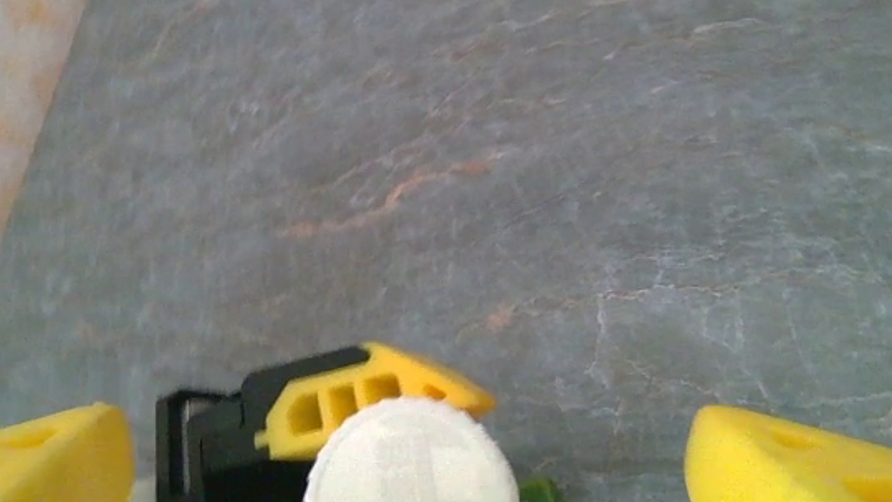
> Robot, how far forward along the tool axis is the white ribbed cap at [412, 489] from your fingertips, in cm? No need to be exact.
2 cm.
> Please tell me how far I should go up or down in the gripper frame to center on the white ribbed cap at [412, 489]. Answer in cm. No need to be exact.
3 cm down.
